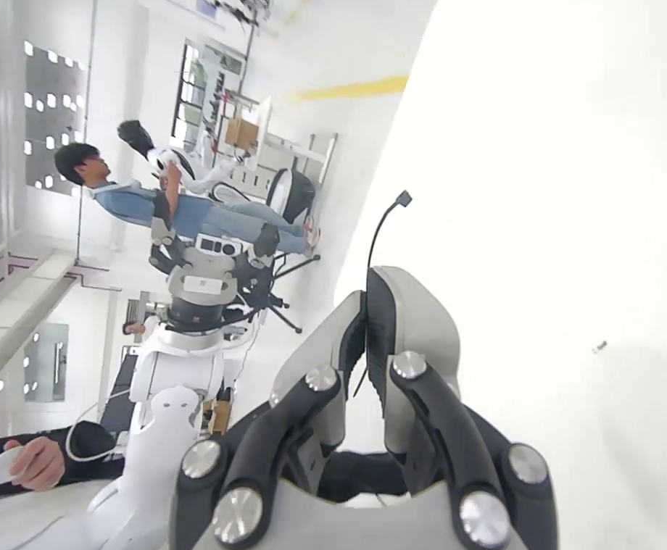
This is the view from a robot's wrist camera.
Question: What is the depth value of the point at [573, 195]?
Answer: 268 mm

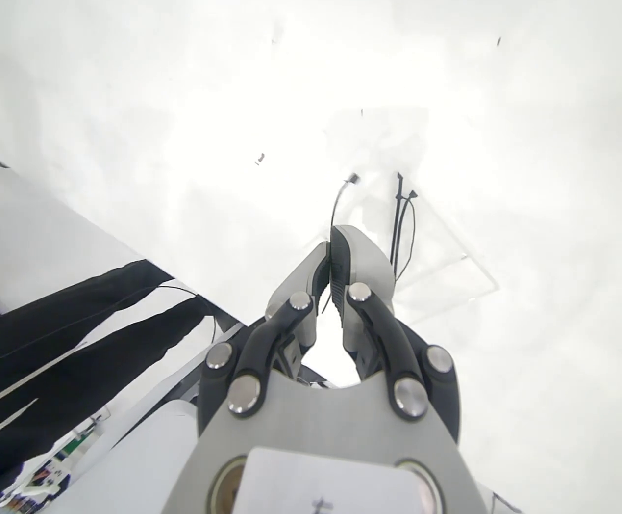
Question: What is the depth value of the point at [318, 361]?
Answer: 277 mm

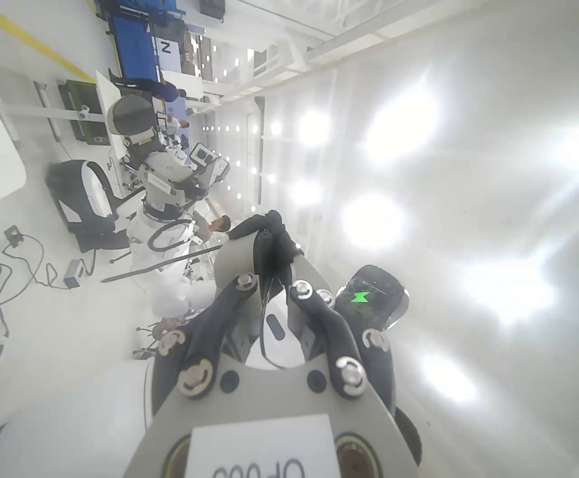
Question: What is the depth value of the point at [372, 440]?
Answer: 53 mm

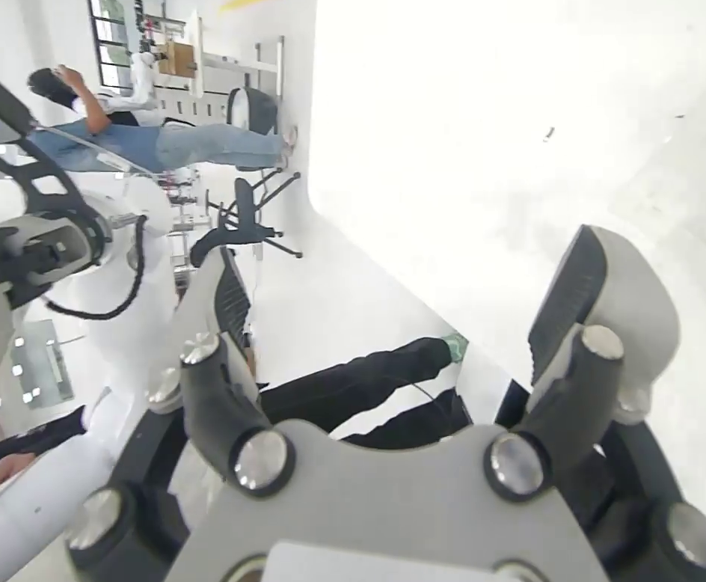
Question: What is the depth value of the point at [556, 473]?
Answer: 63 mm

